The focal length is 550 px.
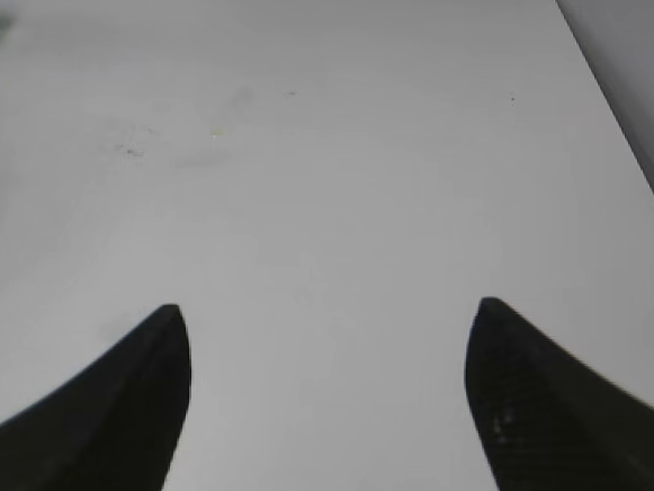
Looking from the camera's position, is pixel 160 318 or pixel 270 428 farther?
pixel 270 428

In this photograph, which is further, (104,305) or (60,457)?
(104,305)

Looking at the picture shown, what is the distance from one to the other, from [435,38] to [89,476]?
51.3 centimetres

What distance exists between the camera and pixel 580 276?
0.354 meters

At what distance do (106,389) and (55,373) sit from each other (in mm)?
261

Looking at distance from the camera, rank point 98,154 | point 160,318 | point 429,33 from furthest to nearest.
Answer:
point 429,33 → point 98,154 → point 160,318

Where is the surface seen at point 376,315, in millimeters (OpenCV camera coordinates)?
(30, 43, 336)

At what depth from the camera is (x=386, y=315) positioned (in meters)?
0.337

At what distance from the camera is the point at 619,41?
1.710 feet

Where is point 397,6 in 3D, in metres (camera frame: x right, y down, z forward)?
(0.071, -0.240, 0.550)

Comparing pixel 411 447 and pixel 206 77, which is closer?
pixel 411 447

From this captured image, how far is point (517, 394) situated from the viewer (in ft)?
0.314

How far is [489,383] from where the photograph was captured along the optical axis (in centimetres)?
10.8

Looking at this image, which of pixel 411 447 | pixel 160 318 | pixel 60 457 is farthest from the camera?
pixel 411 447

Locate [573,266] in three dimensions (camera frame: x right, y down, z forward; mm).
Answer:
(161, 14, 359)

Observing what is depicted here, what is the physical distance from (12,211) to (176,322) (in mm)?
332

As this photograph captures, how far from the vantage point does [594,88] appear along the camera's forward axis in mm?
469

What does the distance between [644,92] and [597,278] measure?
0.803 feet

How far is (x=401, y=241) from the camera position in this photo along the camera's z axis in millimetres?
370

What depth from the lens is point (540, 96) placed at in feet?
1.519

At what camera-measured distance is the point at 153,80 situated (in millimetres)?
471

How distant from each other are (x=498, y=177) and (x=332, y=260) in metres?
0.144

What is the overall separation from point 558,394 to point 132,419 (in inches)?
2.60
